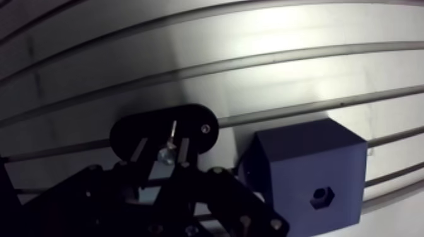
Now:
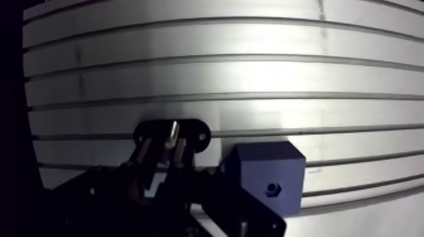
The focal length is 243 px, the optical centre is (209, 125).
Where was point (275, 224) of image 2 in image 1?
on the gripper
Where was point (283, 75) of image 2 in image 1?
[308, 24]
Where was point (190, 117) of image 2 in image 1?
[185, 103]
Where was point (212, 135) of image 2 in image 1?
[220, 125]
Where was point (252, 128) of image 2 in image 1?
[275, 107]
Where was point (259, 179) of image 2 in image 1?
[300, 184]
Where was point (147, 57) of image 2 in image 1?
[112, 30]
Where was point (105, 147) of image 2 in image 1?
[81, 160]
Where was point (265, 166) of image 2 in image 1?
[307, 162]
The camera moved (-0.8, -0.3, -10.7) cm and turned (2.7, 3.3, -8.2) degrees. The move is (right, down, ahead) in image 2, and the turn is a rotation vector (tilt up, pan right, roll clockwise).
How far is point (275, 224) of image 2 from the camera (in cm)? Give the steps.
In image 1: it moves with the camera, so can't triangulate
Depth by eye ≈ 9.0 cm
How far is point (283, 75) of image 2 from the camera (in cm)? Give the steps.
In image 1: (308, 24)
Lens distortion: too large to triangulate
Depth by eye ≈ 31.4 cm
